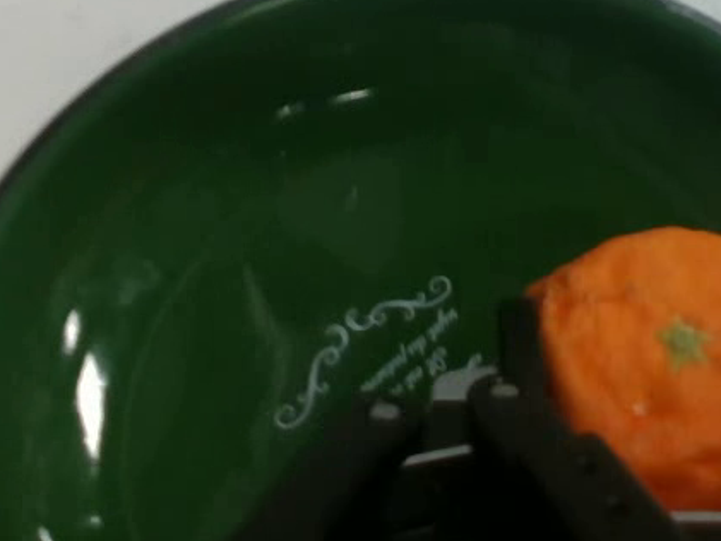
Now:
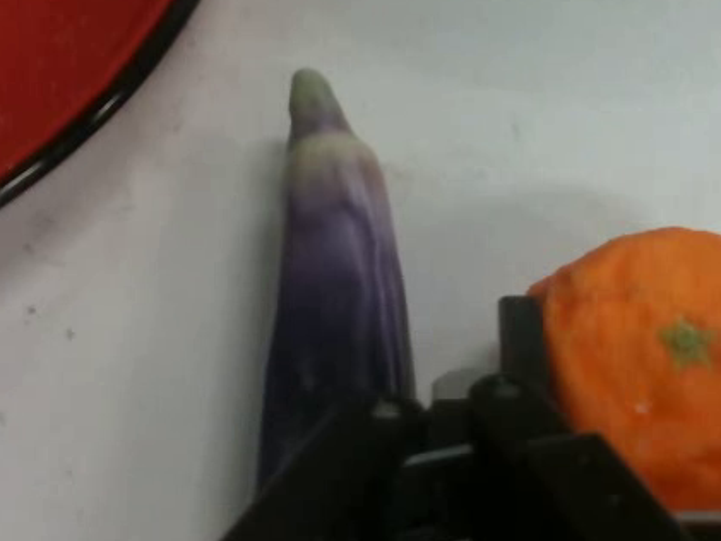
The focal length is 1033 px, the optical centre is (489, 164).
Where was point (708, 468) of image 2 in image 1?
moved
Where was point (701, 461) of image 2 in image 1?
moved
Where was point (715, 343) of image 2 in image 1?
moved
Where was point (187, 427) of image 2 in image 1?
out of view
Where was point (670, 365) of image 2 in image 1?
moved
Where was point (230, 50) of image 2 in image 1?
out of view
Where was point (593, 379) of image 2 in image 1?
moved
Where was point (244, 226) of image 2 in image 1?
out of view
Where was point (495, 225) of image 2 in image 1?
out of view
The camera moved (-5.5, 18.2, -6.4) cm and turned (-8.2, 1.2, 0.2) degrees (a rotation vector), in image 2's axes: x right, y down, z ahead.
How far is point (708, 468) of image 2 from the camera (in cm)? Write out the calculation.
In image 1: it moved, so can't triangulate
Depth by eye ~ 14.9 cm
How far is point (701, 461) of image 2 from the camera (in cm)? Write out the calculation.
In image 1: it moved, so can't triangulate
Depth by eye ~ 14.9 cm
